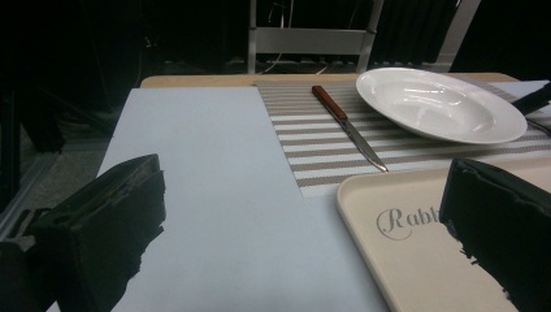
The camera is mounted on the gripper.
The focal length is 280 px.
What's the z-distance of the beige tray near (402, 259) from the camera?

Approx. 215 millimetres.

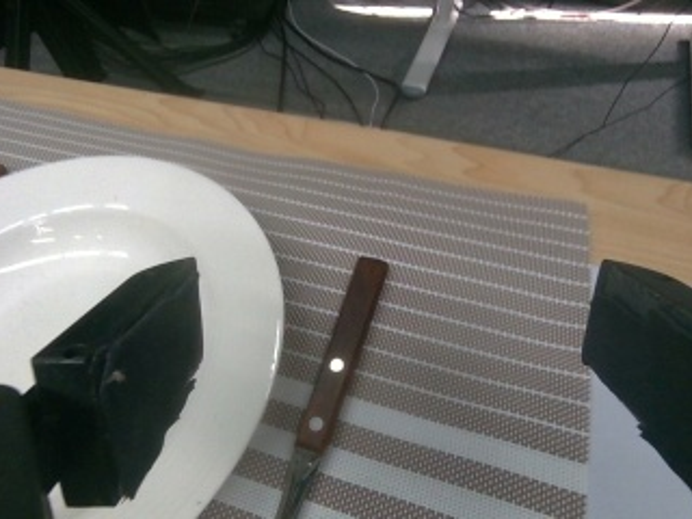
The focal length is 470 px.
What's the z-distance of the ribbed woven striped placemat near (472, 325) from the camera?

Approx. 227 millimetres.

